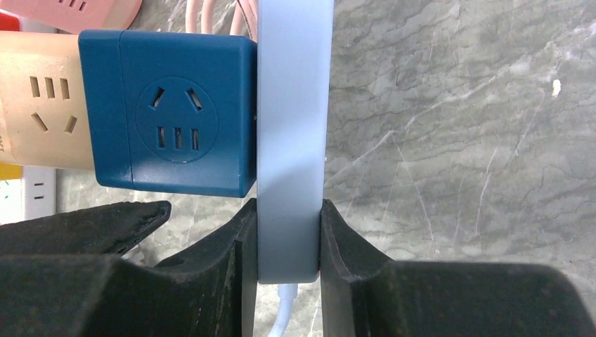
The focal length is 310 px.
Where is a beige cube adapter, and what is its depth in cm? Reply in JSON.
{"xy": [42, 106], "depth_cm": 11.9}
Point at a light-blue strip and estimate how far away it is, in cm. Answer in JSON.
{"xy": [292, 106], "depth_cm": 11.1}
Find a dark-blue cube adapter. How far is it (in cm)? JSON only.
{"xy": [175, 116], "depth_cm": 10.7}
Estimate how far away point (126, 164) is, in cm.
11.3
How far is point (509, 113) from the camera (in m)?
0.162
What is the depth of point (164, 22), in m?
0.244
